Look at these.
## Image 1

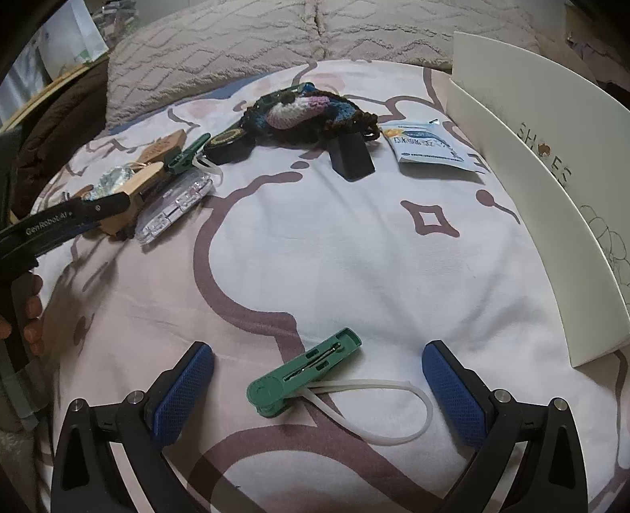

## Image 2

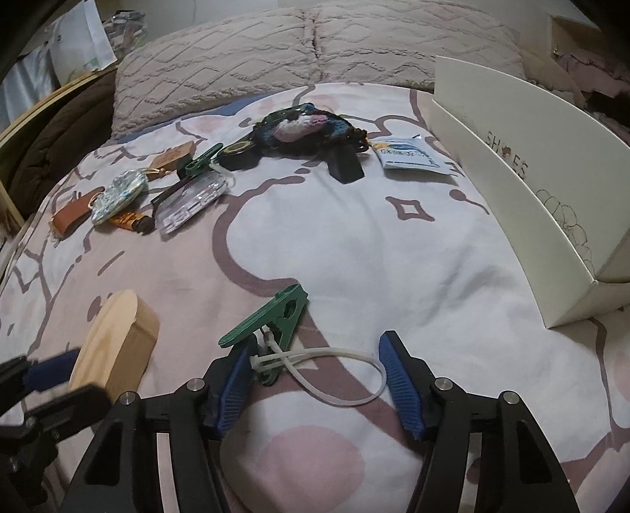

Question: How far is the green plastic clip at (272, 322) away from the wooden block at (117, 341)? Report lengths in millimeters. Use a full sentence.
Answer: The distance separating the green plastic clip at (272, 322) and the wooden block at (117, 341) is roughly 89 millimeters.

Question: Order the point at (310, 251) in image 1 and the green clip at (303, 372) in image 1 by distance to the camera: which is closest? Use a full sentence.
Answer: Of the point at (310, 251) in image 1 and the green clip at (303, 372) in image 1, the lower depth value goes to the green clip at (303, 372) in image 1.

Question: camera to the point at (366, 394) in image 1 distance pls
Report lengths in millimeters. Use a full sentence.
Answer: The distance between the lens and the point at (366, 394) in image 1 is 84 millimeters.

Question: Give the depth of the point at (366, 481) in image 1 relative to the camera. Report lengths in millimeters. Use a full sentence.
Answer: The point at (366, 481) in image 1 sits 61 millimeters from the camera.

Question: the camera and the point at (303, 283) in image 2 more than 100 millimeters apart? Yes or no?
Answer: Yes.

